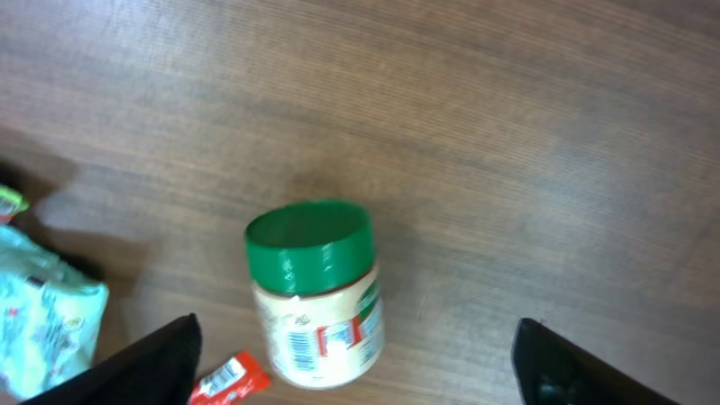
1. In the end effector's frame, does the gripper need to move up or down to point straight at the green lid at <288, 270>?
down
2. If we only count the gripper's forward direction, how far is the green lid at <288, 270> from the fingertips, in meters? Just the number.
0.064
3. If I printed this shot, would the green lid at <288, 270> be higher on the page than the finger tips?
yes
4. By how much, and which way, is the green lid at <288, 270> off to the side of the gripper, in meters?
left by 0.031
